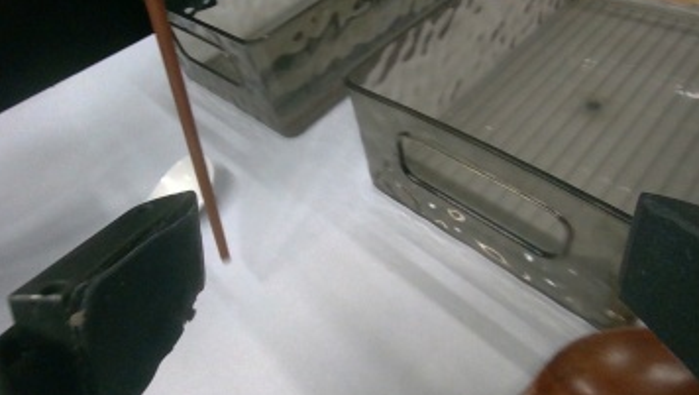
How far away from the viewer does the spot at pixel <631, 283> sit, in mm?
approximately 83mm

How far away from the viewer does the spot at pixel <499, 59> sit, in mm?
approximately 301mm

How far away from the viewer does the spot at pixel <287, 40> sit, in mm?
approximately 249mm

